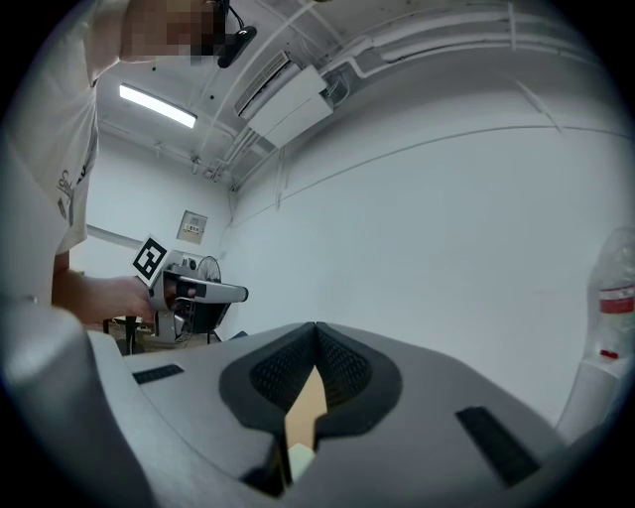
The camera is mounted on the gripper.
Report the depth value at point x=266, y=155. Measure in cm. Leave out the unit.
214.9
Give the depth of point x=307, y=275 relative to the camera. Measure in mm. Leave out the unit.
1119
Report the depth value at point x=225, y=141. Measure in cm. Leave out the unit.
188.9
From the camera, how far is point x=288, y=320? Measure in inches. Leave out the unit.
44.4
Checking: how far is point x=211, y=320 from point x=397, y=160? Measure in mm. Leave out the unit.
1197
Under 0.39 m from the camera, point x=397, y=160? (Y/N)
N
